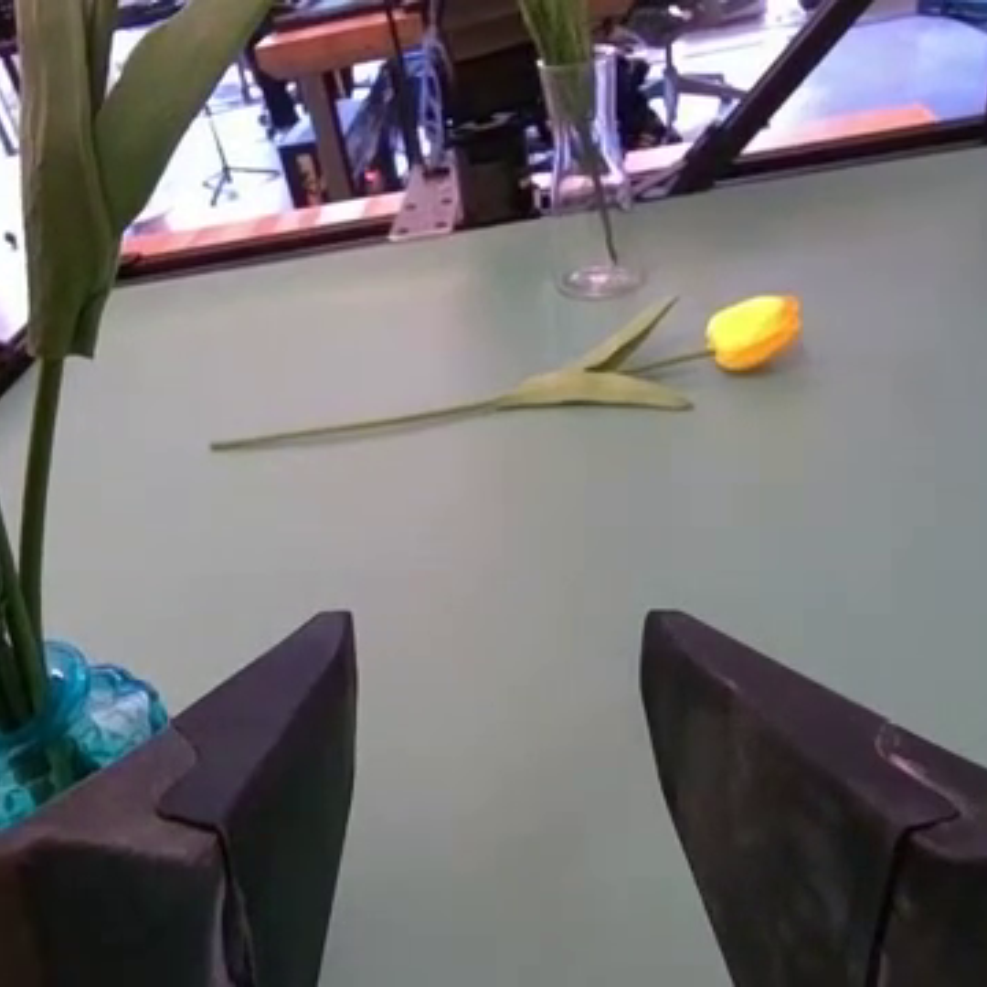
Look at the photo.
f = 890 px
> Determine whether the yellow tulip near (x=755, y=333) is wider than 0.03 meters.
Yep.
